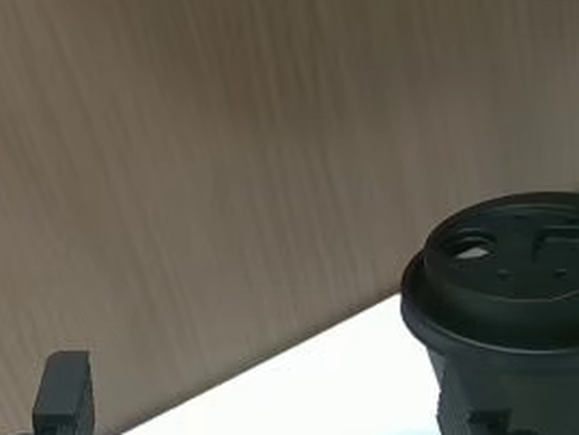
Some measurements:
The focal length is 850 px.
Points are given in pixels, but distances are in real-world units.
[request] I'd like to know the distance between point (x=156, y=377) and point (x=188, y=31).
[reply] 0.169 metres
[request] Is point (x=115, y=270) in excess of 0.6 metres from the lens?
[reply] no
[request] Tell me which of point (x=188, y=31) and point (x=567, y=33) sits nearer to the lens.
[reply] point (x=188, y=31)
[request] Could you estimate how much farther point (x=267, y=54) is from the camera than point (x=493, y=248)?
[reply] 0.109 metres
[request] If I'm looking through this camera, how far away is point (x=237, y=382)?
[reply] 0.435 metres
